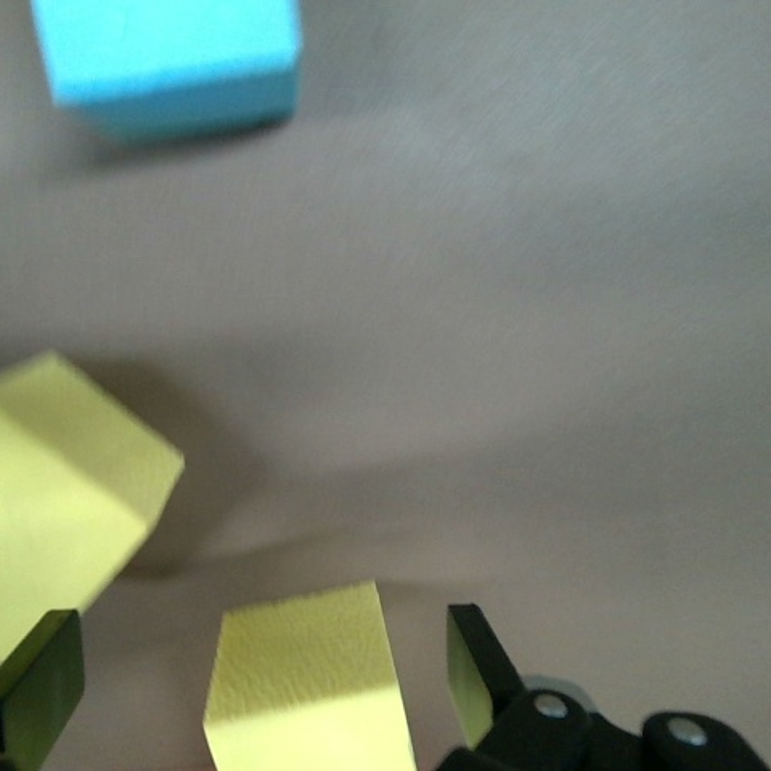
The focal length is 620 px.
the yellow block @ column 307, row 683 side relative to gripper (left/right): right
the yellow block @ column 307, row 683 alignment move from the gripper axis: 11 mm to the right and 33 mm down
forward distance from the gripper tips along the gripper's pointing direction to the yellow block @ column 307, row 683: 21 mm
